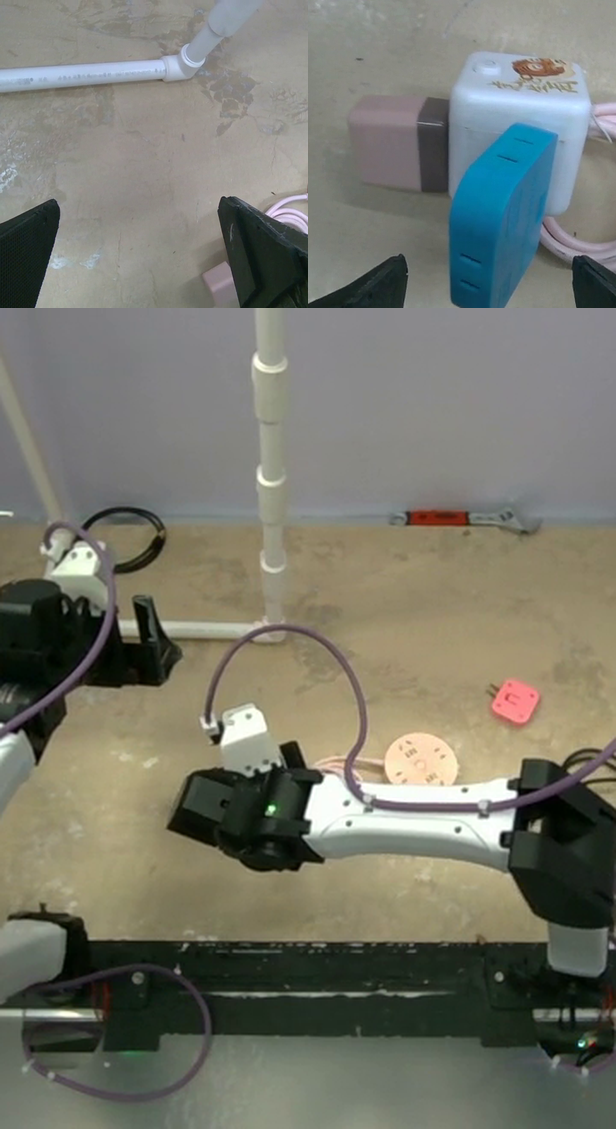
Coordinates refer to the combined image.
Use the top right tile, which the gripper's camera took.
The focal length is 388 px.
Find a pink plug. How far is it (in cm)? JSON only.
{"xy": [386, 141], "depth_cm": 16.9}
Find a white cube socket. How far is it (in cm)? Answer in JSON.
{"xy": [514, 103], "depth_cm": 14.6}
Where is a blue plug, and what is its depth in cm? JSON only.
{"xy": [498, 220], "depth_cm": 11.1}
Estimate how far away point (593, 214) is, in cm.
24.8
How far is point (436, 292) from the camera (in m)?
0.231
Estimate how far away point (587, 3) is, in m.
0.240
